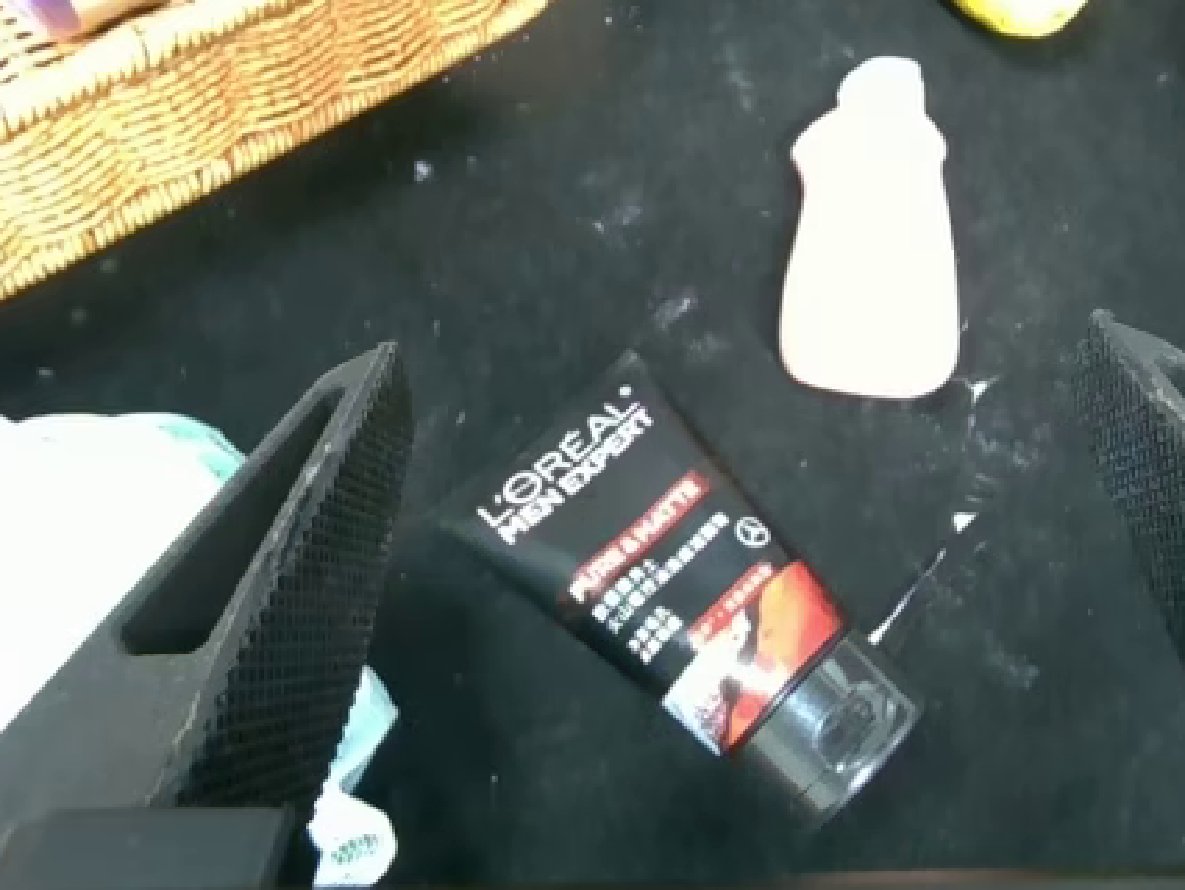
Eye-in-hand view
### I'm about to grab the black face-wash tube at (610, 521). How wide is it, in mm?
roughly 51 mm

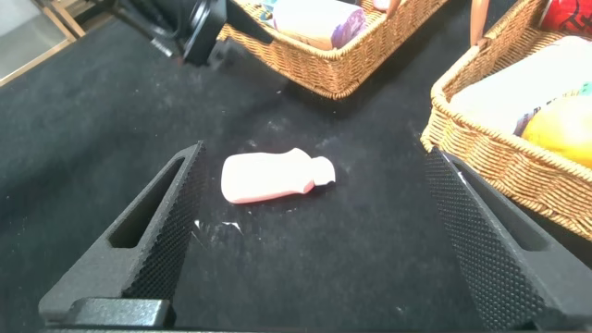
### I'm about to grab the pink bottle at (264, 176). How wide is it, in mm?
roughly 46 mm

